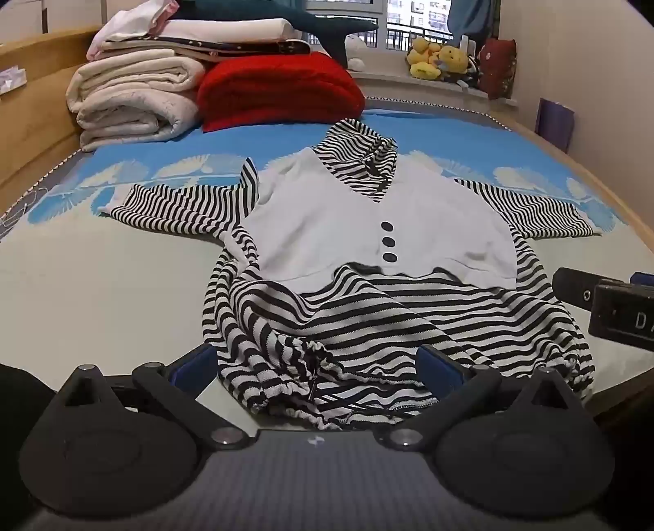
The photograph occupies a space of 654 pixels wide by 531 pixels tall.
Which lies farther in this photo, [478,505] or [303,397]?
[303,397]

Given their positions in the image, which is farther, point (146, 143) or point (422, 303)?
point (146, 143)

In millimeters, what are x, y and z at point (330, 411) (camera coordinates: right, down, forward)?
(9, 122, 247)

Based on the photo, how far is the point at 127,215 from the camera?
0.51m

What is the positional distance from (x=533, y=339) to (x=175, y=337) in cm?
42.9

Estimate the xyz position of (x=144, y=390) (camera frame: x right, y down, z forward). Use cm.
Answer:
(-5.3, 3.5, 7.5)

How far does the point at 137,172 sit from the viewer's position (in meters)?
0.71

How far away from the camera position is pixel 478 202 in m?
0.51

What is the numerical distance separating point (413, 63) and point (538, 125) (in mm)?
757

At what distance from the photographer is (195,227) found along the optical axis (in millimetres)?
466

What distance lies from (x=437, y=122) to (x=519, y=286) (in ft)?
3.24

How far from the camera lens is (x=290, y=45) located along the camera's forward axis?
33.87 inches

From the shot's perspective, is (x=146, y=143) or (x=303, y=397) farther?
(x=146, y=143)

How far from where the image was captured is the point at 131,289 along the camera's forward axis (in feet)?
1.25

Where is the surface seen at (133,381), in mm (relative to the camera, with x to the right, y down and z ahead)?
(-60, 35, 81)

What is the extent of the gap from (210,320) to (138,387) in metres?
0.24

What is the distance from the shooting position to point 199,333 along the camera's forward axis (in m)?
0.33

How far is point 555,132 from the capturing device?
3.520ft

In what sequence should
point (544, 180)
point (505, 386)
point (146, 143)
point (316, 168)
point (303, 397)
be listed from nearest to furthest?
point (505, 386) → point (303, 397) → point (316, 168) → point (544, 180) → point (146, 143)

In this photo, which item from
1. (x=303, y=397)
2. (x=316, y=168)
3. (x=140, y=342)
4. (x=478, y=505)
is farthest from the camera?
(x=316, y=168)

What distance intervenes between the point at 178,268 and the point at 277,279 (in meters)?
0.16

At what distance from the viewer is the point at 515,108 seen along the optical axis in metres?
1.27

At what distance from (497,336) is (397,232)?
22.6 cm
